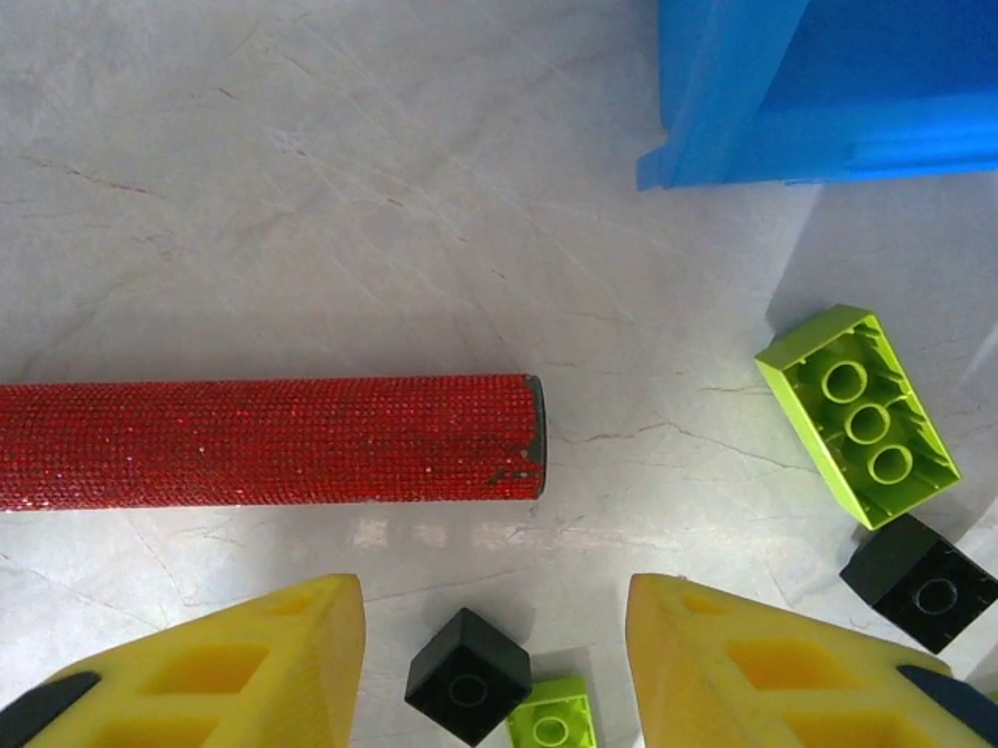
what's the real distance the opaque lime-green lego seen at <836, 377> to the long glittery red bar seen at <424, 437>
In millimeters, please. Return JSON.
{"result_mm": 127}
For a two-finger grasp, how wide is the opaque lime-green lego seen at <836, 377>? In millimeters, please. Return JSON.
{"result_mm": 34}
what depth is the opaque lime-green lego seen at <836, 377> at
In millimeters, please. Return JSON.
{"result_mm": 188}
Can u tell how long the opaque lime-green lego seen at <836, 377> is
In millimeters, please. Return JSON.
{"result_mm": 67}
